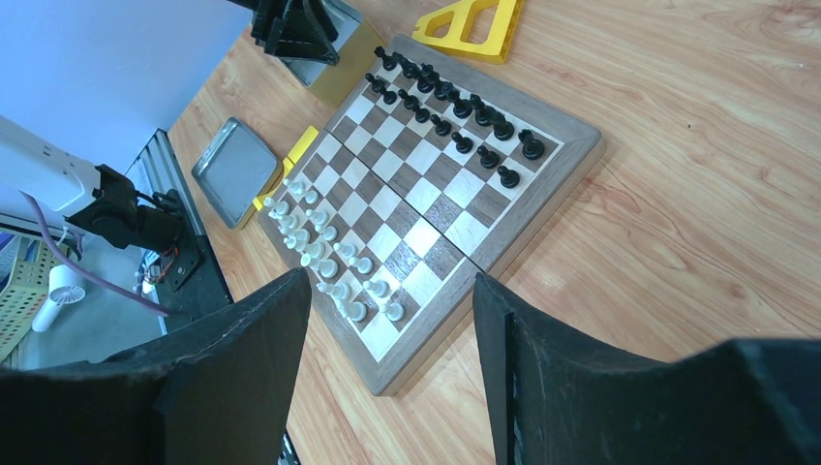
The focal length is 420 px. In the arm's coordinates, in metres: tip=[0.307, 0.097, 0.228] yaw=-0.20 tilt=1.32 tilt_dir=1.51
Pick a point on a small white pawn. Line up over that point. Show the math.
Small white pawn: pixel (363, 263)
Going straight down, the gripper lands at: (536, 347)
Offset right in the picture ≈ -0.149 m
Offset up in the picture ≈ 0.086 m
Picture right, in the arm's axes = (cos(yaw), sin(yaw)) = (cos(-0.20), sin(-0.20)) = (0.980, -0.199)
Picture up, in the arm's axes = (-sin(yaw), cos(yaw)) = (0.199, 0.980)
Move = offset right × picture right + offset up × picture up = -0.149 × (0.980, -0.199) + 0.086 × (0.199, 0.980) = (-0.129, 0.114) m
Target = tip + move = (0.307, 0.097) + (-0.129, 0.114) = (0.178, 0.211) m
Distance to move = √((-0.129)² + 0.114²) = 0.172 m
Lined up before the move (within 0.02 m)? 0.172 ≥ 0.02, so no
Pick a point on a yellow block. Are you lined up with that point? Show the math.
Yellow block: pixel (457, 48)
Going straight down, the gripper lands at: (536, 347)
Offset right in the picture ≈ -0.039 m
Offset up in the picture ≈ 0.312 m
Picture right, in the arm's axes = (cos(yaw), sin(yaw)) = (cos(-0.20), sin(-0.20)) = (0.980, -0.199)
Picture up, in the arm's axes = (-sin(yaw), cos(yaw)) = (0.199, 0.980)
Move = offset right × picture right + offset up × picture up = -0.039 × (0.980, -0.199) + 0.312 × (0.199, 0.980) = (0.024, 0.314) m
Target = tip + move = (0.307, 0.097) + (0.024, 0.314) = (0.331, 0.411) m
Distance to move = √(0.024² + 0.314²) = 0.315 m
Lined up (within 0.02 m)? 0.315 ≥ 0.02, so no
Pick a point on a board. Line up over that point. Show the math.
Board: pixel (423, 266)
Going straight down, the gripper lands at: (536, 347)
Offset right in the picture ≈ -0.084 m
Offset up in the picture ≈ 0.073 m
Picture right, in the arm's axes = (cos(yaw), sin(yaw)) = (cos(-0.20), sin(-0.20)) = (0.980, -0.199)
Picture up, in the arm's axes = (-sin(yaw), cos(yaw)) = (0.199, 0.980)
Move = offset right × picture right + offset up × picture up = -0.084 × (0.980, -0.199) + 0.073 × (0.199, 0.980) = (-0.068, 0.088) m
Target = tip + move = (0.307, 0.097) + (-0.068, 0.088) = (0.239, 0.185) m
Distance to move = √((-0.068)² + 0.088²) = 0.111 m
Lined up before the move (within 0.02 m)? 0.111 ≥ 0.02, so no
